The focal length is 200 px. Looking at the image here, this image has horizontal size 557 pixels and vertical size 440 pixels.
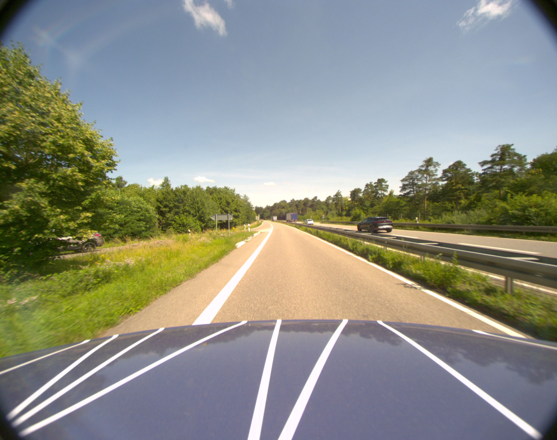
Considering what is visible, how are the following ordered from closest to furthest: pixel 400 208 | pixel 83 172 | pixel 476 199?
pixel 83 172
pixel 476 199
pixel 400 208

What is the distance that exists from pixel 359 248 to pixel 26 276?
1085 cm

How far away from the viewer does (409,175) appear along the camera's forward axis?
6495cm

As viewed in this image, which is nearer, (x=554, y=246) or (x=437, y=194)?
(x=554, y=246)

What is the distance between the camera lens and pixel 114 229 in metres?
7.19

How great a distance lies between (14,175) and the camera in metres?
5.59

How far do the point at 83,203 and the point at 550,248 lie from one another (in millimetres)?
17664

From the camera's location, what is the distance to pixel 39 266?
583cm

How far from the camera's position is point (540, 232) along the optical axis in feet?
32.6

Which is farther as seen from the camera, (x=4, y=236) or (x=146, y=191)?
(x=146, y=191)

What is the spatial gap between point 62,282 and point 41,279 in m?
2.10

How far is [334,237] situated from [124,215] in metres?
23.7

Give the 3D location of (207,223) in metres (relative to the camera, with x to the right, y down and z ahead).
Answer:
(-13.42, 0.34, 36.15)

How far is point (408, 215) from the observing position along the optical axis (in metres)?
61.3

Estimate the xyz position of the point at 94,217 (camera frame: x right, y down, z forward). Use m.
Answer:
(-6.99, -0.16, 7.41)

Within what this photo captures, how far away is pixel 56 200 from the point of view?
5708mm

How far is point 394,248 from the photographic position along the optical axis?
6174mm

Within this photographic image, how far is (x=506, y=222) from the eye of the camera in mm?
11985

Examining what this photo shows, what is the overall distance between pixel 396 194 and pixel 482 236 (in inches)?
2915

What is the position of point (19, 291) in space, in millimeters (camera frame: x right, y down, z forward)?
(-6988, 1852, 5254)

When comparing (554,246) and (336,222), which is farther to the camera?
(336,222)

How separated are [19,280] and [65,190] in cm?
286

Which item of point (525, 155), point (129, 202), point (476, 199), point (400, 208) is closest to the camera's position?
point (129, 202)
